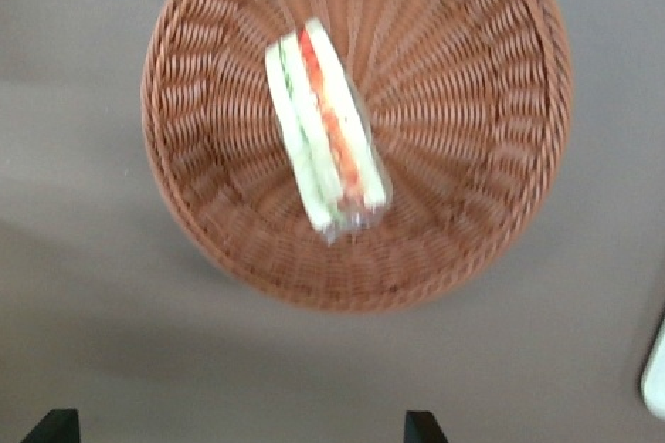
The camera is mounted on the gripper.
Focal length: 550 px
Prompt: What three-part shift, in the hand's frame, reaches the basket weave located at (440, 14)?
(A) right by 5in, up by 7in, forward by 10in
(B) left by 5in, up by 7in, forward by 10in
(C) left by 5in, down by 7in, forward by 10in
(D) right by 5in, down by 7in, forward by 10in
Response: A

